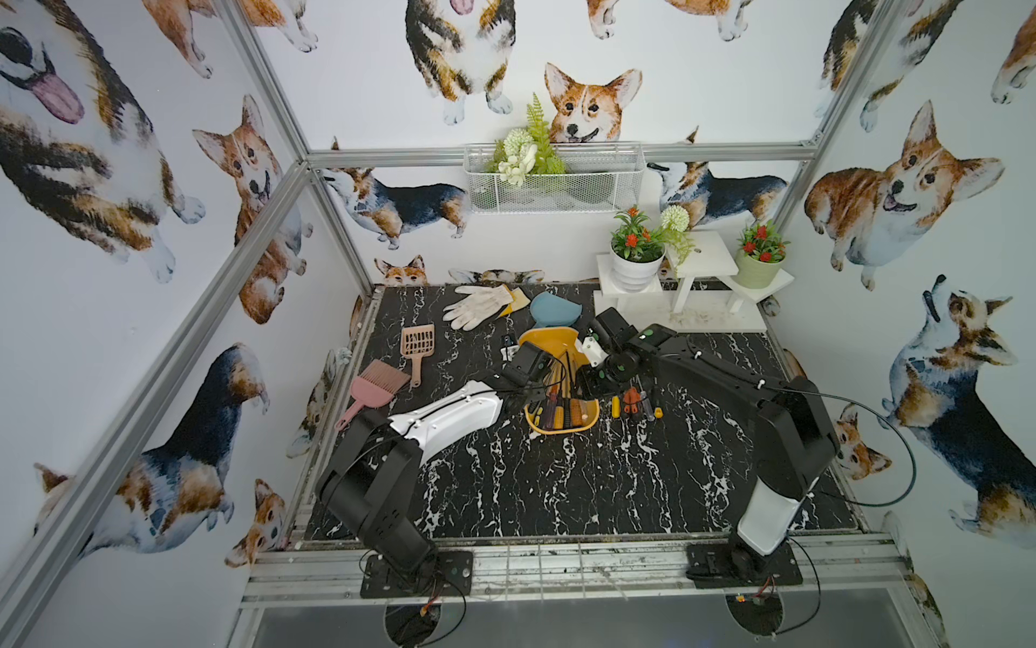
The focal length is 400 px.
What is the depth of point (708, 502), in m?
0.840
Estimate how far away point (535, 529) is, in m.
0.806
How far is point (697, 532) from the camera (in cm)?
80.1
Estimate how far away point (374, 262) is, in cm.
120.6
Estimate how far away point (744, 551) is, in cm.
66.4
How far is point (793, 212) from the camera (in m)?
1.059
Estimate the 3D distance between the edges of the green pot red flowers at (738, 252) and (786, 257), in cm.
10.4
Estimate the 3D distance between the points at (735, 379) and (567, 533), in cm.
48.0
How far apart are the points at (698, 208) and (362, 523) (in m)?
1.040
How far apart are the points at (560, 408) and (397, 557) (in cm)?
43.8
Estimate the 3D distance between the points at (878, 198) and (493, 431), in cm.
94.7
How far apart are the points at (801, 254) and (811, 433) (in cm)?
59.3
